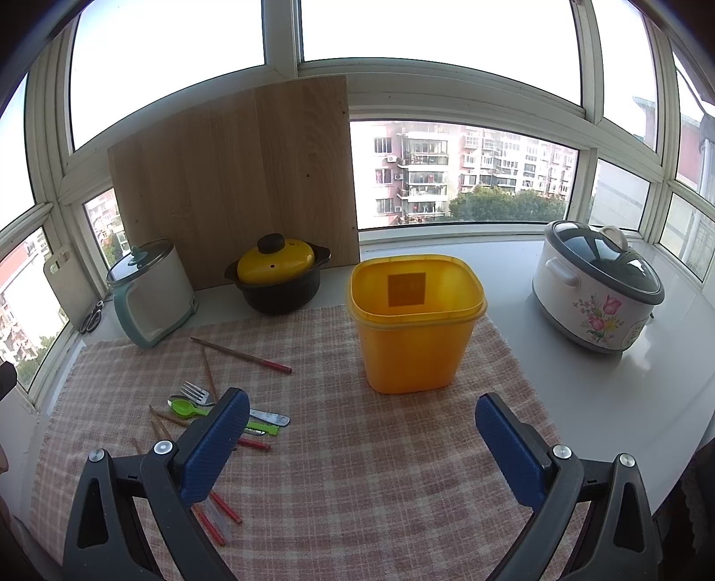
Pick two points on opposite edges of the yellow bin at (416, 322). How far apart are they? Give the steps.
True size ≈ 17.3 cm
Edge pixels: (412, 255), (427, 390)
Size in the image = √((427 - 412)² + (390 - 255)²) = 136 px
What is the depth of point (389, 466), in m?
0.27
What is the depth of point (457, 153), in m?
0.59
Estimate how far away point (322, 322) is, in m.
0.47
